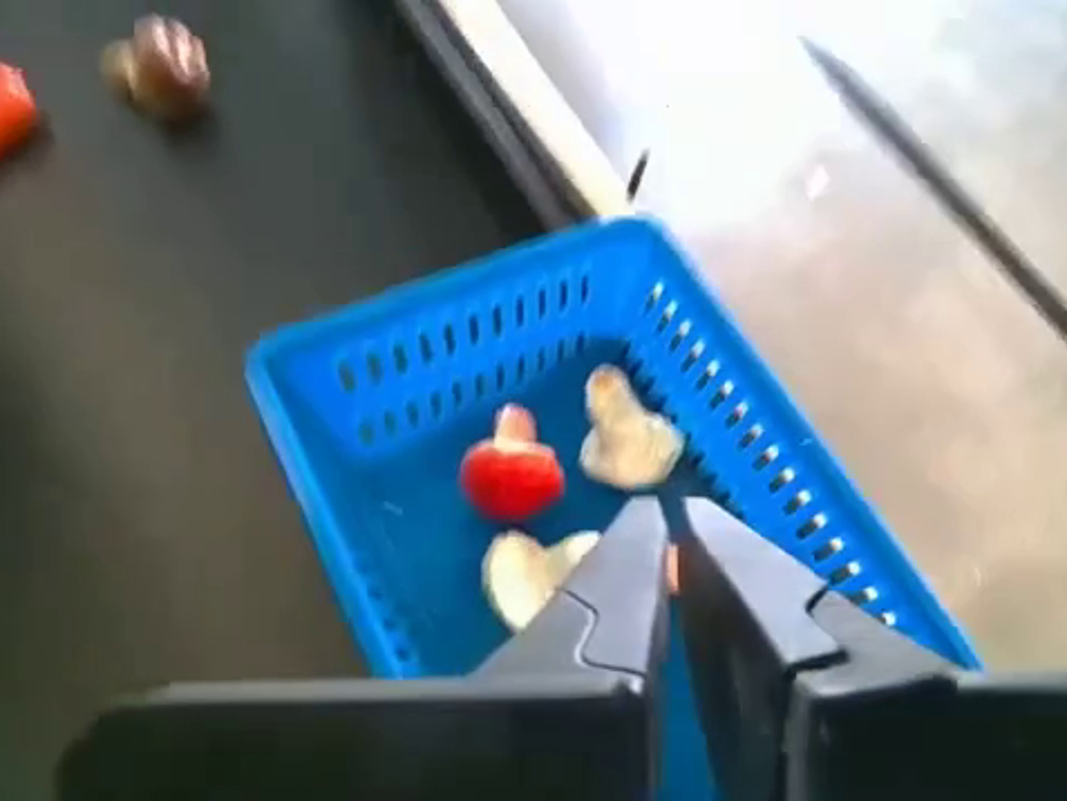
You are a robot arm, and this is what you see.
**Width of the mushroom @ (513, 473) greater than 10 millimeters?**
yes

**Estimate the true distance between the mushroom @ (513, 473) and the blue basket @ (383, 381). Give it in mm.**
42

